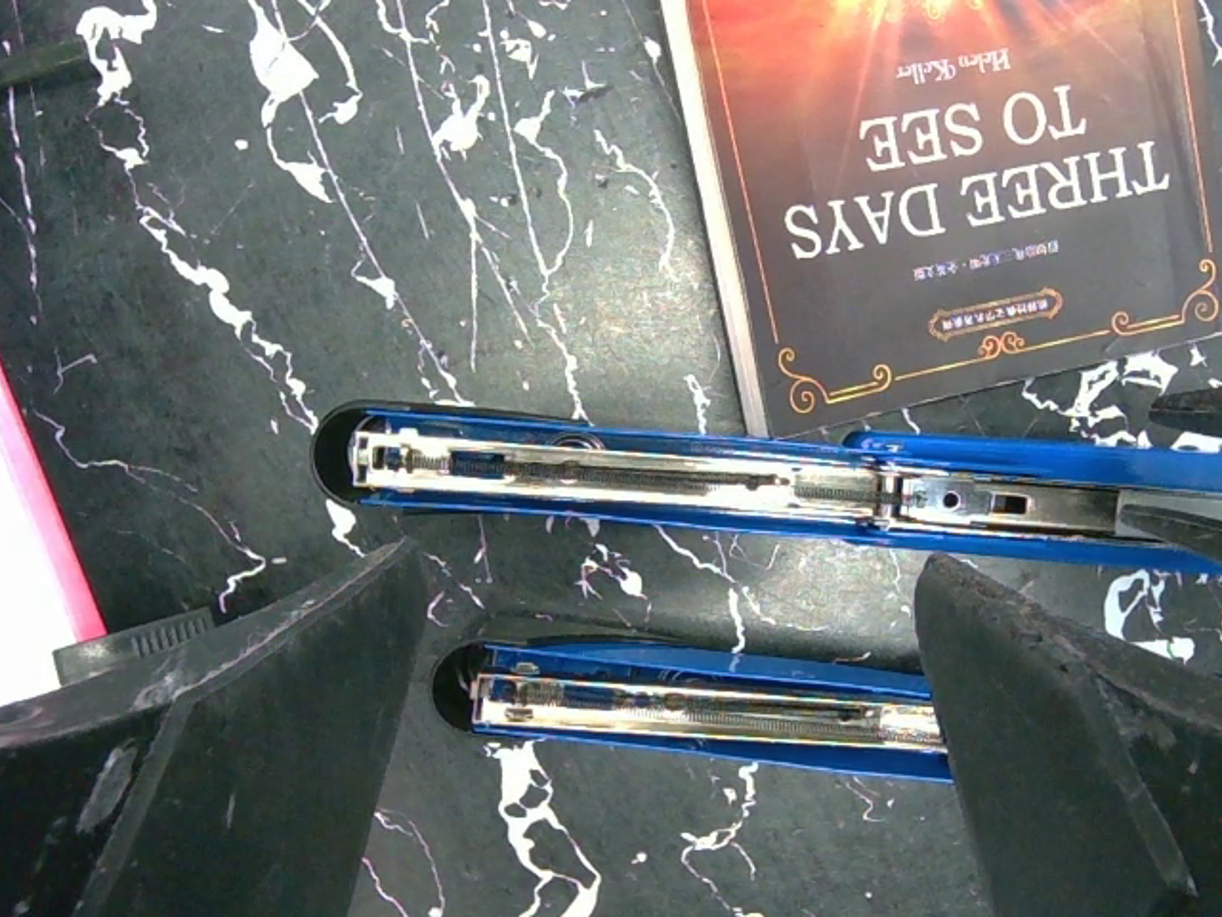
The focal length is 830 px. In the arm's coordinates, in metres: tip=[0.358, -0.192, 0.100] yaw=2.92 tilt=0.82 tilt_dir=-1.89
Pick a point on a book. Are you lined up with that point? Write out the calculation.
Book: pixel (953, 167)
Spot straight below the gripper: (644, 521)
Gap right in the image ≈ 0.083 m
Gap up in the image ≈ 0.094 m
Image right, in the arm's axes = (cos(yaw), sin(yaw)) = (cos(2.92), sin(2.92)) = (-0.976, 0.220)
Image up, in the arm's axes = (-sin(yaw), cos(yaw)) = (-0.220, -0.976)
Move = gap right × image right + gap up × image up = 0.083 × (-0.976, 0.220) + 0.094 × (-0.220, -0.976) = (-0.102, -0.073) m
Target = tip + move = (0.358, -0.192) + (-0.102, -0.073) = (0.256, -0.265) m
Distance to move = √((-0.102)² + (-0.073)²) = 0.125 m
Lined up (within 0.02 m)? 0.125 ≥ 0.02, so no
